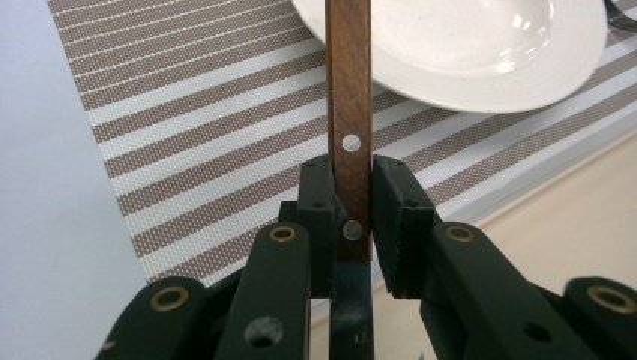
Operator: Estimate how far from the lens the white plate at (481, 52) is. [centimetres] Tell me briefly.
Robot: 22.5 centimeters, roughly.
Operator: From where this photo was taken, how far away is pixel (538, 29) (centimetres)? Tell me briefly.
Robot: Its depth is about 22.0 centimeters.
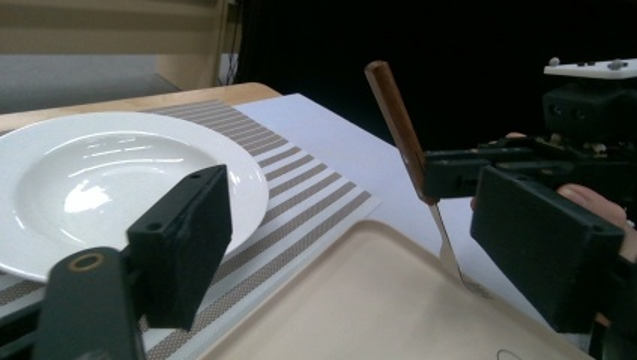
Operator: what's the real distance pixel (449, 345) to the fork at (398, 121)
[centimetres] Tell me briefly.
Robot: Roughly 18.6 centimeters in a straight line.
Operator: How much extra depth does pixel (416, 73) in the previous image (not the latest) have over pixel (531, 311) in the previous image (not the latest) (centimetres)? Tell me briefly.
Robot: Roughly 13.1 centimeters.
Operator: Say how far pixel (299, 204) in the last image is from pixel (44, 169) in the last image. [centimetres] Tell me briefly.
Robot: 22.2 centimeters or so.
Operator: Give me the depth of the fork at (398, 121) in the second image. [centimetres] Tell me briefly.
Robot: It's about 19.1 centimeters away.
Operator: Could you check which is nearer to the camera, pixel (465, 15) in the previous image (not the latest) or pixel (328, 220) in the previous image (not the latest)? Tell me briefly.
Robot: Pixel (328, 220) in the previous image (not the latest), it seems.
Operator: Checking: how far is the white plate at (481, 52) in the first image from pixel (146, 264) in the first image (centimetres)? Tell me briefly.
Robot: I'd say 24.6 centimeters.
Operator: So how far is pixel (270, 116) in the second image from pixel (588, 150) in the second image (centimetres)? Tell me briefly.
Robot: I'd say 40.1 centimeters.
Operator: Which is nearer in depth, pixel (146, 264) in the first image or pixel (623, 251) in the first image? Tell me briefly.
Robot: pixel (146, 264) in the first image
